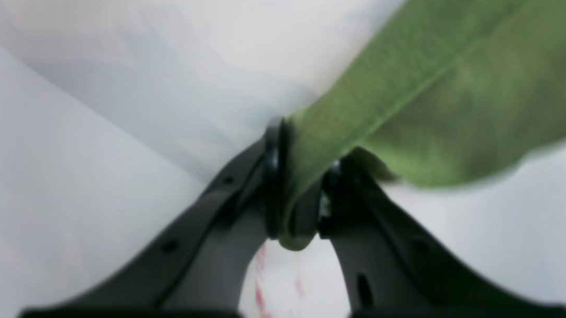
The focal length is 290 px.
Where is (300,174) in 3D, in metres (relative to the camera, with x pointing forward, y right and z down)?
(0.092, 0.006, 0.005)

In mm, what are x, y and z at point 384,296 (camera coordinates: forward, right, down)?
(67, 24, 32)

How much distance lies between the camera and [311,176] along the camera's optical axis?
9.1 centimetres

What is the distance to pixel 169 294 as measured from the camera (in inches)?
2.06

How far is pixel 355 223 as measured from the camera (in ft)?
0.27

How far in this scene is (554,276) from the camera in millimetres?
265

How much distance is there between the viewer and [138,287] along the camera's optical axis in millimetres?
54

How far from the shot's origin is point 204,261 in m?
0.06

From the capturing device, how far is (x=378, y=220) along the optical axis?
0.228 ft

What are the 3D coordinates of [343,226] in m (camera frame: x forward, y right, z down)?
(0.092, 0.020, 0.022)

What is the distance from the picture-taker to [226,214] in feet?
0.24

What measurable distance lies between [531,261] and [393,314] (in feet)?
1.17

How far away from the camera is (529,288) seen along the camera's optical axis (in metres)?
0.27

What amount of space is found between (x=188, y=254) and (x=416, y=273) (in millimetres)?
46
